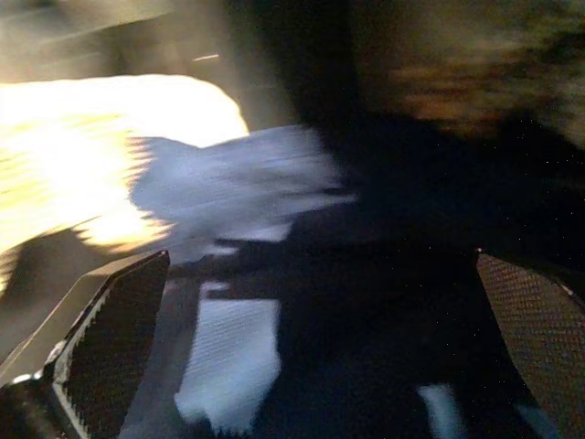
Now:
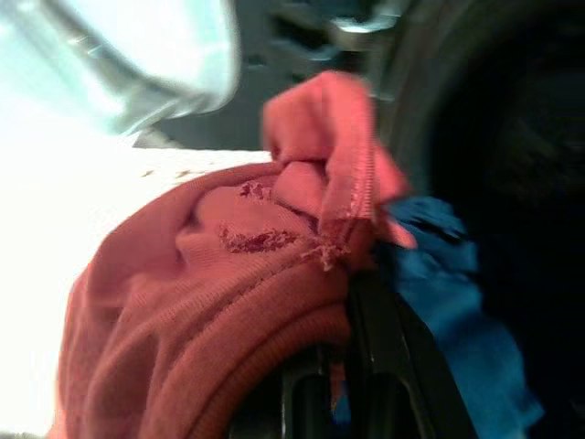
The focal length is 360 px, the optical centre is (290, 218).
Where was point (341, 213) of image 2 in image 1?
moved
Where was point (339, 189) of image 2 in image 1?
moved
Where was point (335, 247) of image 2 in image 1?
moved
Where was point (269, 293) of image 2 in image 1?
moved
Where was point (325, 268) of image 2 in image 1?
moved
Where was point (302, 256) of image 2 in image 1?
moved
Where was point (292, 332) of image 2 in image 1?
moved
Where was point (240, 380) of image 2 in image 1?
moved
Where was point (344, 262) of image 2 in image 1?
moved
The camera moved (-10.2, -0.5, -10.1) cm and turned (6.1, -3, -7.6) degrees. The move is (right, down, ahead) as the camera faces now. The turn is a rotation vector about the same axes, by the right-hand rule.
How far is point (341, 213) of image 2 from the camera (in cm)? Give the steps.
Same point in image 1: it moved, so can't triangulate
Estimated depth ≈ 9.6 cm
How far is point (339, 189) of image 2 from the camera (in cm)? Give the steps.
Same point in image 1: it moved, so can't triangulate
Estimated depth ≈ 9.8 cm
